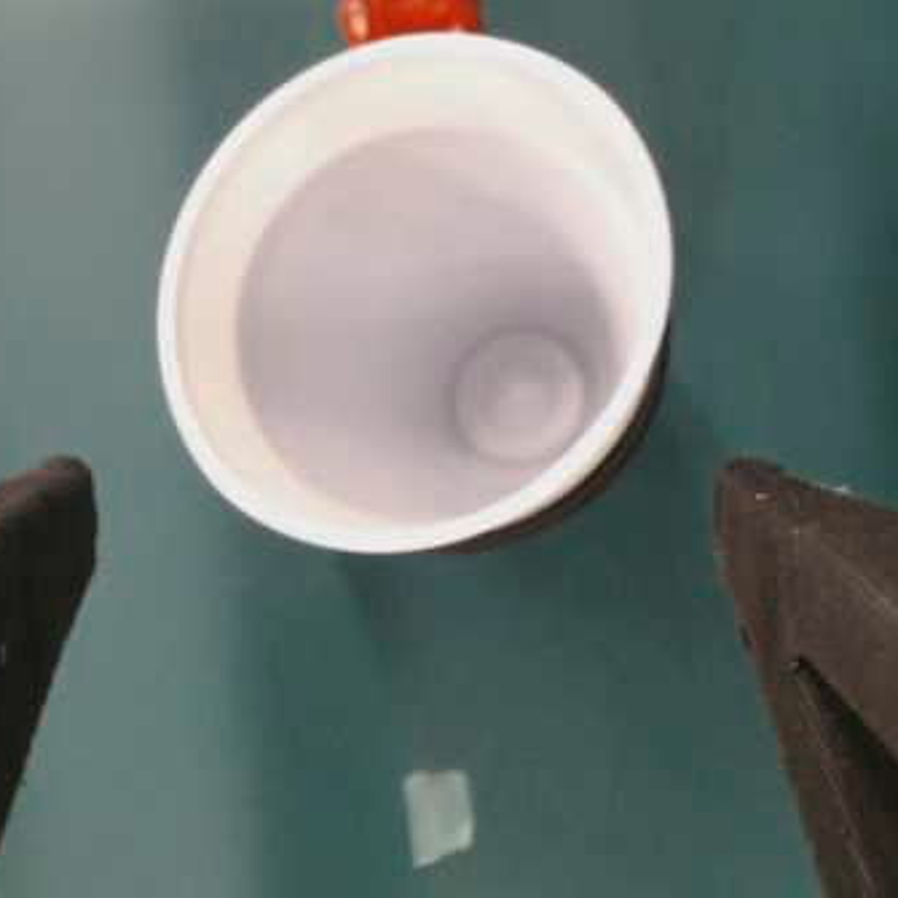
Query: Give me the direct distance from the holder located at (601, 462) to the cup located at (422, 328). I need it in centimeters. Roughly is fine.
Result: about 7 cm
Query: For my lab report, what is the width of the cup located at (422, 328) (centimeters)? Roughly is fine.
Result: about 8 cm
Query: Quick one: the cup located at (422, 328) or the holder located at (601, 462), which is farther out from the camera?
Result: the cup
